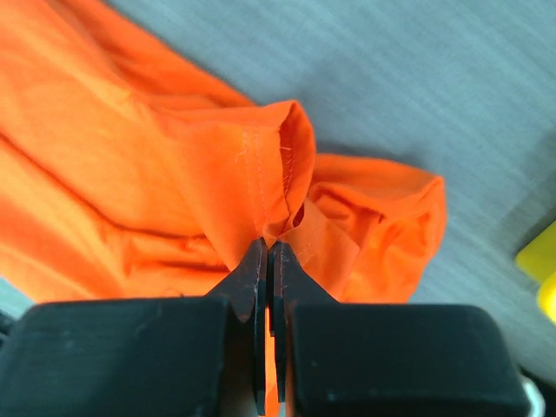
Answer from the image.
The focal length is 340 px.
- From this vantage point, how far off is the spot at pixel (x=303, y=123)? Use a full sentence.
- The spot at pixel (x=303, y=123) appears at a camera distance of 19.1cm.
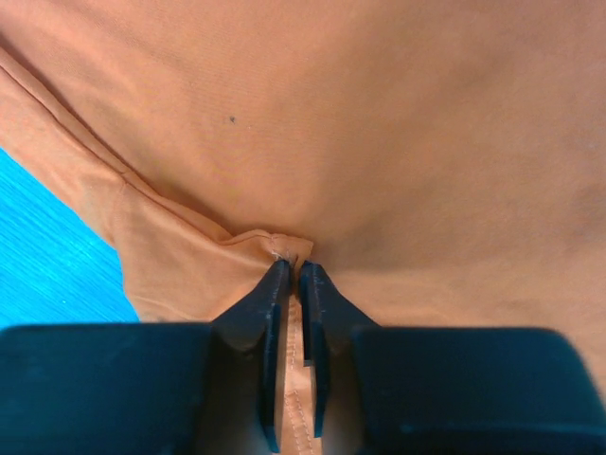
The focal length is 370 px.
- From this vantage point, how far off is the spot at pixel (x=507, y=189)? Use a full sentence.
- The spot at pixel (x=507, y=189) appears at a camera distance of 13.4cm.
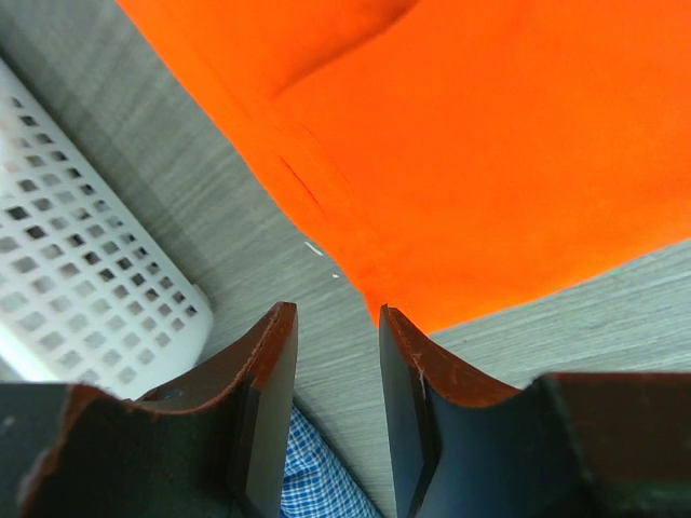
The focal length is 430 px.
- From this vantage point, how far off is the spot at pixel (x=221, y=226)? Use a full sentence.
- The spot at pixel (x=221, y=226) appears at a camera distance of 22.9cm.
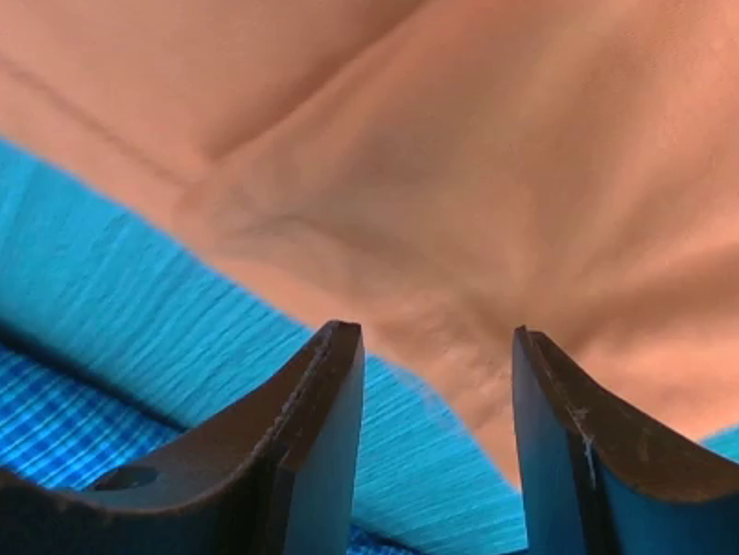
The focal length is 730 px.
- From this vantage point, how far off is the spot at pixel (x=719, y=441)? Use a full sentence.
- The spot at pixel (x=719, y=441) appears at a camera distance of 17.7cm.
